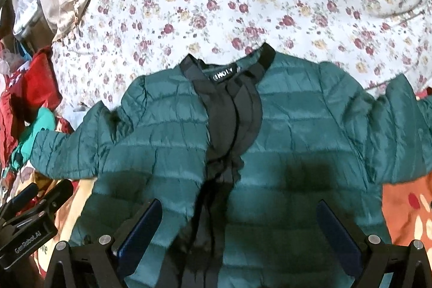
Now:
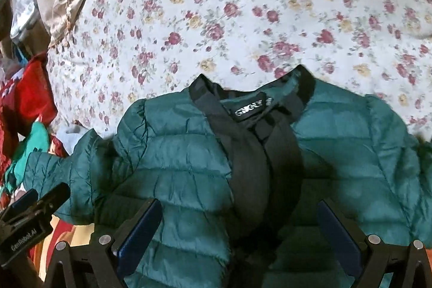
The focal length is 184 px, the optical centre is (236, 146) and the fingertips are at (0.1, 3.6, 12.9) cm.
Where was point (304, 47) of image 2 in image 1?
[268, 30]
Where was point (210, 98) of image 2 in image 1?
[194, 69]
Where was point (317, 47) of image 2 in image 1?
[280, 29]
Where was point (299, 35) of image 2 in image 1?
[265, 21]
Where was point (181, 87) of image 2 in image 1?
[173, 65]
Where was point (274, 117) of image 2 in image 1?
[242, 80]
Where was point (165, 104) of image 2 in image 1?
[161, 76]
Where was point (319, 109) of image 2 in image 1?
[276, 72]
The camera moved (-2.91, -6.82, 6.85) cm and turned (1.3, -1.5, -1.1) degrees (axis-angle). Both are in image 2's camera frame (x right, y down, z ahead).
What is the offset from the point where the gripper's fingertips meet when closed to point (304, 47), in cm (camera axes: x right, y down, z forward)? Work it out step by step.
In image 1: (268, 30)
Lens distortion: too large to triangulate
Estimated depth ≈ 24.2 cm
Right of the camera ≈ 10.6 cm
Down from the camera ≈ -15.5 cm
Offset = (right, down, depth) - fingertips = (10.6, -15.5, 24.2) - (0.1, 3.6, 12.9) = (10.5, -19.1, 11.3) cm
Is that point where the fingertips would close? no
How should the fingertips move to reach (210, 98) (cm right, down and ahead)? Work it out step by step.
In image 1: (194, 69)
Lens distortion: too large to triangulate
Estimated depth ≈ 24.0 cm
Right of the camera ≈ -3.6 cm
Down from the camera ≈ -6.5 cm
Offset = (right, down, depth) - fingertips = (-3.6, -6.5, 24.0) - (0.1, 3.6, 12.9) = (-3.7, -10.1, 11.1) cm
Is that point where the fingertips would close? no
